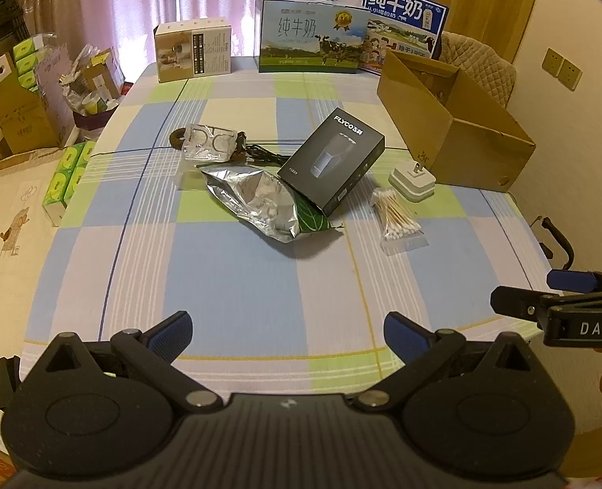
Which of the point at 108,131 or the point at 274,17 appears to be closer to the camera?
the point at 108,131

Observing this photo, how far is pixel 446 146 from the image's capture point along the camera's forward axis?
0.409 m

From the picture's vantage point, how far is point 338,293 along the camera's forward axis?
0.328 m

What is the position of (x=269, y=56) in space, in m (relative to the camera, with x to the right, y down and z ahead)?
(-0.074, -0.469, 0.626)

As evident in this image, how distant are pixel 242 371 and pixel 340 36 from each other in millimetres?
763

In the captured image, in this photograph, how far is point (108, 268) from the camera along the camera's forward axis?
30.5cm

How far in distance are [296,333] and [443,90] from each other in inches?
28.42

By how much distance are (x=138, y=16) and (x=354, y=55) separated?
130.6 cm

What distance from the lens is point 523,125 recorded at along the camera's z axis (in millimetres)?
816

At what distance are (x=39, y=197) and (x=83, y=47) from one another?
43.38 inches

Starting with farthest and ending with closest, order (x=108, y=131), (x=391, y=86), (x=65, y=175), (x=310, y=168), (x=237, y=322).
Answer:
(x=65, y=175)
(x=391, y=86)
(x=108, y=131)
(x=310, y=168)
(x=237, y=322)

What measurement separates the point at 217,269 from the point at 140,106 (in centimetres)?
46.2

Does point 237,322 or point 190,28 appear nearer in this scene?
point 237,322

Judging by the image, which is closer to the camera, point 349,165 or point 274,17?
point 349,165

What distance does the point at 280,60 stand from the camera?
2.104ft

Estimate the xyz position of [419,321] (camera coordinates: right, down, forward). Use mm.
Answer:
(139, 90, 318)

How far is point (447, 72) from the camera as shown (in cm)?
59.5

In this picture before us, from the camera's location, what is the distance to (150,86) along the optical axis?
0.580 metres

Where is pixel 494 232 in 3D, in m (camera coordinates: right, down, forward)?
(0.332, -0.020, 0.424)

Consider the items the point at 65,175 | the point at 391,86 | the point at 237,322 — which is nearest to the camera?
the point at 237,322

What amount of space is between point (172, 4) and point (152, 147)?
4.289 feet

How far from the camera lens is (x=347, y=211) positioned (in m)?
0.405

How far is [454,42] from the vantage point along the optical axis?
678mm
